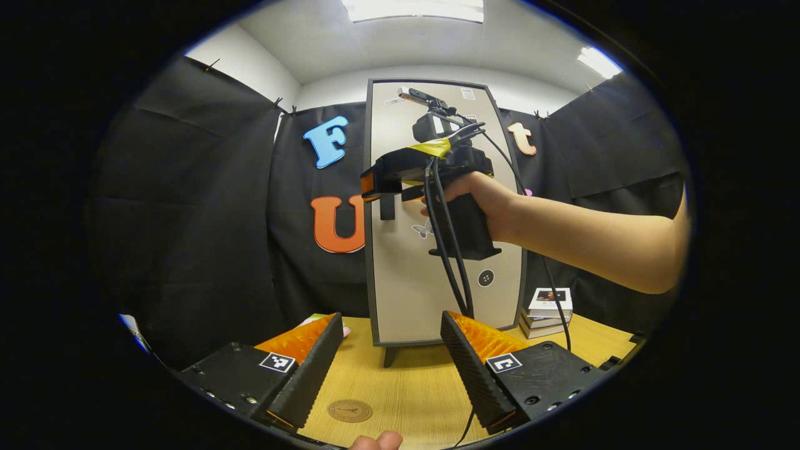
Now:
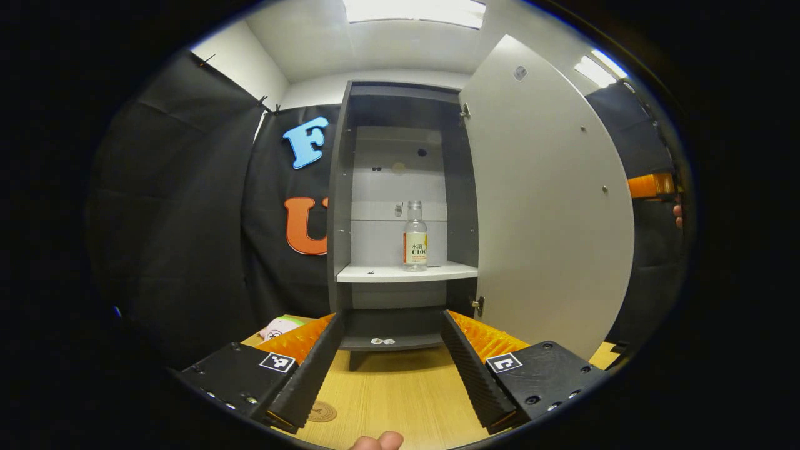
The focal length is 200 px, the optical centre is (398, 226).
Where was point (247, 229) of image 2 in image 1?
[273, 230]
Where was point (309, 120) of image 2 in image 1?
[328, 120]
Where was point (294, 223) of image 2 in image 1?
[321, 222]
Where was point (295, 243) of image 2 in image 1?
[323, 242]
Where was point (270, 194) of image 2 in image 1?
[295, 195]
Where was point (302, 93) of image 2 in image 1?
[316, 93]
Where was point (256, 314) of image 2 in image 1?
[284, 314]
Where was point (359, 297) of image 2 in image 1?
hidden
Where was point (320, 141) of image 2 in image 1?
[341, 140]
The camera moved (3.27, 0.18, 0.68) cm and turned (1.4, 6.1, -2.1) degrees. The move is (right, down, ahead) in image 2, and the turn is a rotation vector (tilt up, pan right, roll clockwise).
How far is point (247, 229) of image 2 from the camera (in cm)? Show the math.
Match in image 1: (273, 230)
Lens distortion: too large to triangulate
Estimated depth ≈ 75.1 cm
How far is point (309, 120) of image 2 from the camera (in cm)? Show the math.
Match in image 1: (328, 120)
Lens distortion: too large to triangulate
Estimated depth ≈ 88.7 cm
